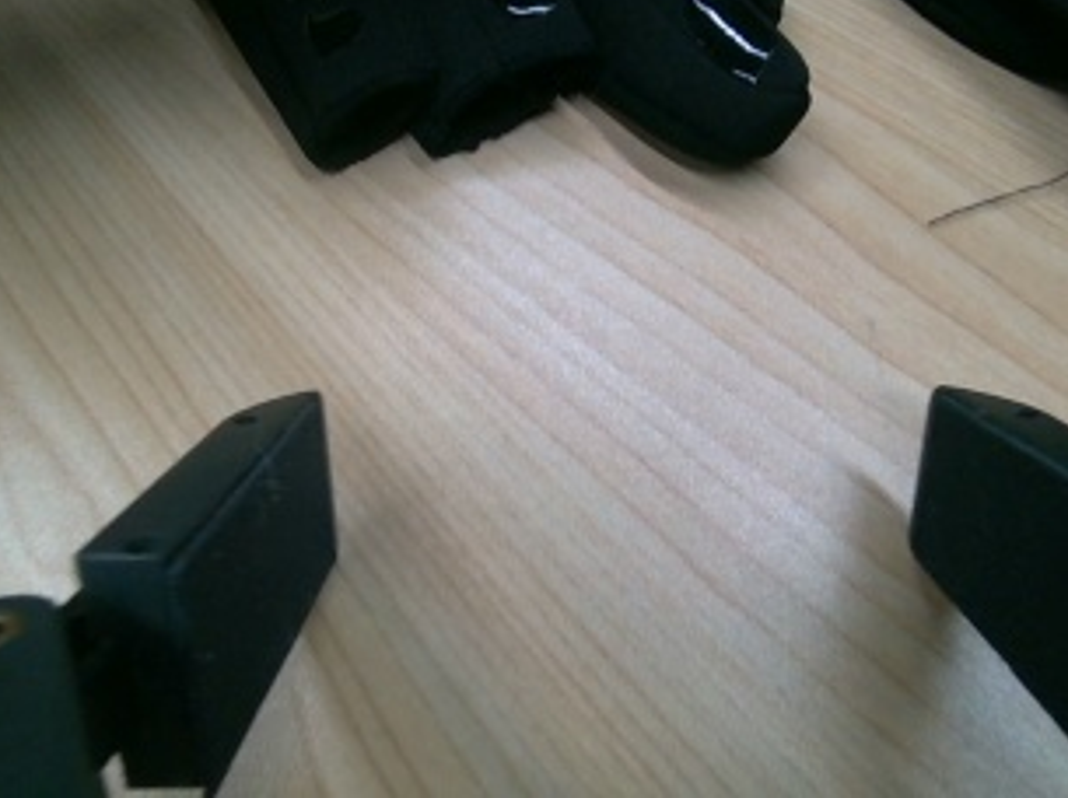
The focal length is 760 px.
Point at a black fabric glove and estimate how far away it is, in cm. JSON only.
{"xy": [509, 33], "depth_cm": 12.9}
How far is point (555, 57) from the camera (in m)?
0.128
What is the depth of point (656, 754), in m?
0.090
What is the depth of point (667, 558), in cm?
10.2
